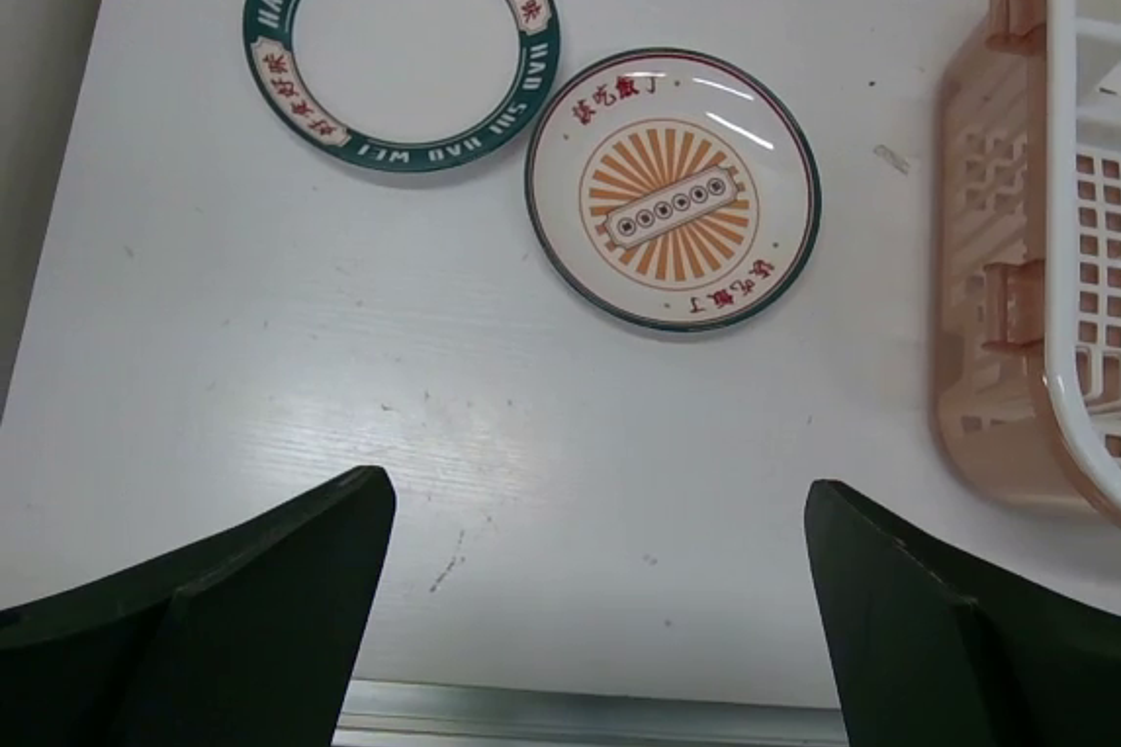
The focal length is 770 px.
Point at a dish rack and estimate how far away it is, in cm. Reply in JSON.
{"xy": [1092, 266], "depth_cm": 55.5}
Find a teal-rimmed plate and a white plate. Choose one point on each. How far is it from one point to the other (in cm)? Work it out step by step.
Teal-rimmed plate: at (402, 43), depth: about 50.8 cm
White plate: at (672, 175), depth: about 52.8 cm
Gap across the image: about 19.9 cm
Depth gap = 52.8 - 50.8 = 2.0 cm
Straight-line distance = sqrt(gap across the image^2 + depth gap^2) = sqrt(19.9^2 + 2.0^2) = 20.0 cm
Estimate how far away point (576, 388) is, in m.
0.495
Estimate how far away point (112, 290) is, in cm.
46.1
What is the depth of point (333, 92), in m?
0.495
